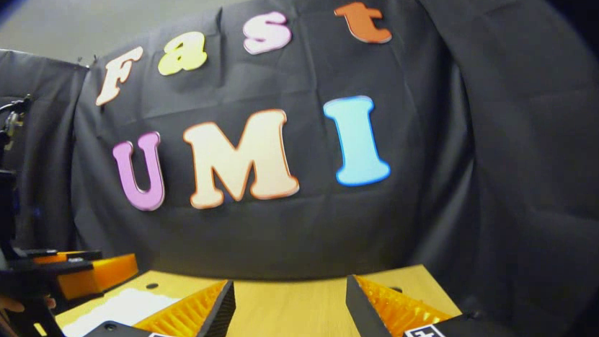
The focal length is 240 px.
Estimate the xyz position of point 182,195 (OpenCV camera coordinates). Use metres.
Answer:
(-0.417, 0.103, 0.739)

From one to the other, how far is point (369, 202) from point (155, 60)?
1.121 metres

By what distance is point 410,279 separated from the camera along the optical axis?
600 mm

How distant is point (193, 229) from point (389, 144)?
76.0 centimetres

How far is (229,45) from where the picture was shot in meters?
0.792

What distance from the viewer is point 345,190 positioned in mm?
731

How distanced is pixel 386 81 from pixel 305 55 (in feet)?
1.047

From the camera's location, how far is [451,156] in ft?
2.373

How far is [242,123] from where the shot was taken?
29.85 inches

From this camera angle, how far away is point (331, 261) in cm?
72.1

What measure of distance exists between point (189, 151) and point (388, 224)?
745mm

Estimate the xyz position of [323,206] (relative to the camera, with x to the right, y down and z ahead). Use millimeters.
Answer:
(78, 139, 731)

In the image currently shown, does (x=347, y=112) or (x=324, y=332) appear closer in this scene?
(x=324, y=332)

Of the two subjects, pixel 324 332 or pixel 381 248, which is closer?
pixel 324 332

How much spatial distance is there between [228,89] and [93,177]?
30.49 inches

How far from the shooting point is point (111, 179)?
745 mm

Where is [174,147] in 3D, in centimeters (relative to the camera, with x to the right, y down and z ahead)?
(-45.0, -9.3, 74.7)

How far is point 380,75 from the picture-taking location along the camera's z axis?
75.0 cm

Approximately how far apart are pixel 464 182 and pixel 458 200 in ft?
0.280

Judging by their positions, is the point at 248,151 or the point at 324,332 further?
the point at 248,151

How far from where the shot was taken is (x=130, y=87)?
30.66 inches
